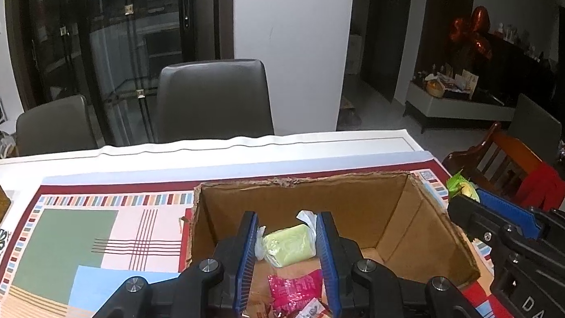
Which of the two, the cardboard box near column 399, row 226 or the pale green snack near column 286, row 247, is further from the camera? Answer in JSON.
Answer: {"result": "cardboard box"}
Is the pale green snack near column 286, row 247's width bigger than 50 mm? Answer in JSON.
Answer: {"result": false}
